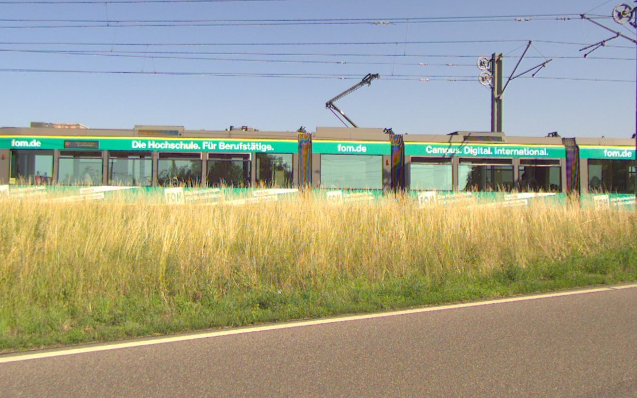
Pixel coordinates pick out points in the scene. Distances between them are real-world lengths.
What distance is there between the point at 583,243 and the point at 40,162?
1908 cm

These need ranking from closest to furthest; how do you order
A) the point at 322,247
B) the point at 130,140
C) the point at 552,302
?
the point at 552,302 → the point at 322,247 → the point at 130,140

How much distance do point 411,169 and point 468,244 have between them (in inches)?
424

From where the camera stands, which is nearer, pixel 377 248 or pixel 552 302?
pixel 552 302

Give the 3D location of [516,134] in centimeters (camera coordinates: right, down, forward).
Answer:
(733, -233, 2221)

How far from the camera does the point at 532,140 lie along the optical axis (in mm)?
22126

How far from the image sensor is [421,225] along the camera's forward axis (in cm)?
1195

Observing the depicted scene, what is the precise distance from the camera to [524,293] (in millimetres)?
8252

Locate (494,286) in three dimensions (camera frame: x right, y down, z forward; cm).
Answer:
(249, 120, 853)

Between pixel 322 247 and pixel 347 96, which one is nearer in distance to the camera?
pixel 322 247

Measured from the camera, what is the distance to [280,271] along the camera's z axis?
8460 mm

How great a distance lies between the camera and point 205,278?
305 inches

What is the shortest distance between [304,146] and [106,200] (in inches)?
343

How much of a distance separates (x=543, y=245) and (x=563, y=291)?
3.43 meters

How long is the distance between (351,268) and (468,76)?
62.1 feet

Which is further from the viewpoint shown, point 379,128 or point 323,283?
point 379,128

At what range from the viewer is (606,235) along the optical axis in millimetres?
13268

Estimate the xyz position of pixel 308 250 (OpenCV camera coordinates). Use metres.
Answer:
(-0.19, 0.81, 9.35)

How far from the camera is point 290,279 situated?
869cm

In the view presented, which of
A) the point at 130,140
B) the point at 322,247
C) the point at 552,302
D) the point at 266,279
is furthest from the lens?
the point at 130,140

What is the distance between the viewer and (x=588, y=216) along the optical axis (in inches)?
538

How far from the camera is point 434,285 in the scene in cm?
830

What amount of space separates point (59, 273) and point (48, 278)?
0.35 metres
